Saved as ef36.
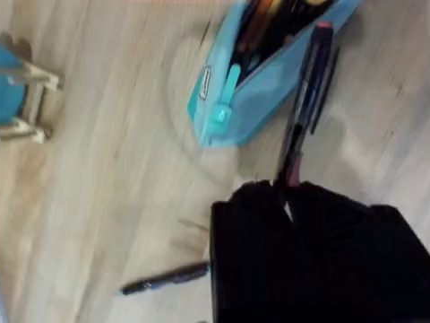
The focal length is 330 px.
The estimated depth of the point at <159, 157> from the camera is 0.396 m.
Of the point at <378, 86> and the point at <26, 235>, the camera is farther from the point at <26, 235>.
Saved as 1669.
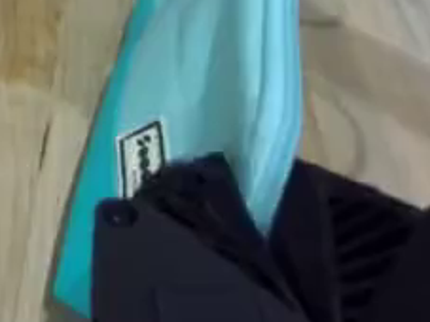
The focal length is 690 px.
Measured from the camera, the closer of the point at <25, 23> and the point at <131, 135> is the point at <131, 135>.
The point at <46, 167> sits 0.273 m from the camera.
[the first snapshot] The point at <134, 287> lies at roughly 0.436 m from the camera.
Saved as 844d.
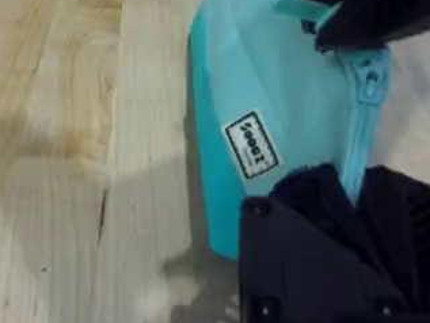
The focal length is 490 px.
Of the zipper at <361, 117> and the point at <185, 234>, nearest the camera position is the zipper at <361, 117>.
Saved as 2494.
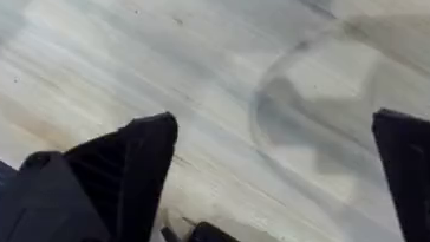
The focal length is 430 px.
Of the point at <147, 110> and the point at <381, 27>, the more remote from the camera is the point at <147, 110>.
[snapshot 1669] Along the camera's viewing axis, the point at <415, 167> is 0.369 m out.
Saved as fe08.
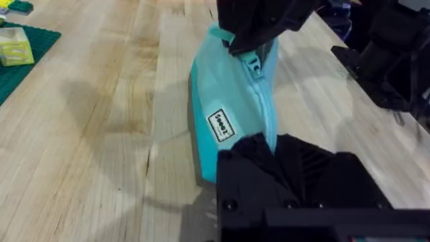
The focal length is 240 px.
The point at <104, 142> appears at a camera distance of 0.241 m.
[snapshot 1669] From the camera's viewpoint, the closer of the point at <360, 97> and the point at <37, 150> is the point at <37, 150>.
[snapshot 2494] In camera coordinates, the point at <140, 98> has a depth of 0.455 m.
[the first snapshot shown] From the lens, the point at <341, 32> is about 0.335 m away.
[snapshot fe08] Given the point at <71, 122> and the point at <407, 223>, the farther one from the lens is the point at <71, 122>.
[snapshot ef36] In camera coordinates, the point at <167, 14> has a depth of 0.356 m.
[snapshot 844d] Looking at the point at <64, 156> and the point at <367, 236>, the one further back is the point at <64, 156>.
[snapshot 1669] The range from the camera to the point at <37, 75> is 0.308 m.
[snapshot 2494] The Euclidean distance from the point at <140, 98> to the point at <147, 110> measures 0.013 m.
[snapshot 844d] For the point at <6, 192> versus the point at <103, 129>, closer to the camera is the point at <6, 192>.
